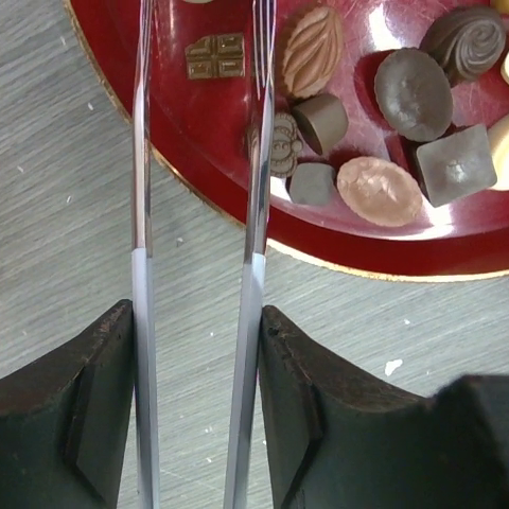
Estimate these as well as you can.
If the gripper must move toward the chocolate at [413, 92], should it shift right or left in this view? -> right
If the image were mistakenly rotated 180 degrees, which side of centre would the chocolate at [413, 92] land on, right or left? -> left
